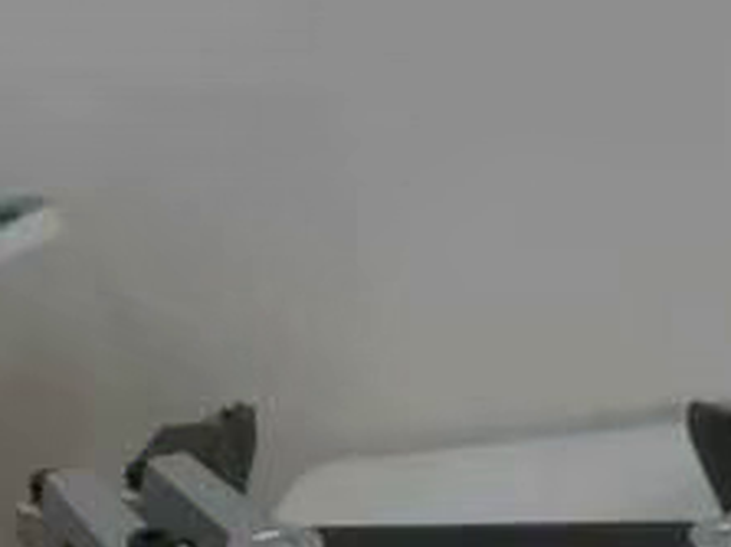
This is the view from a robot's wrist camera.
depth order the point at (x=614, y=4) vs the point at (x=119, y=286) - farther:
point at (x=119, y=286)
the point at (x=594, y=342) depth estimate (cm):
69.9
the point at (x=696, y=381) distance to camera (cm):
68.9
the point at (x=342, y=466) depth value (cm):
72.2
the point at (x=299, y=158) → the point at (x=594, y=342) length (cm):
22.8
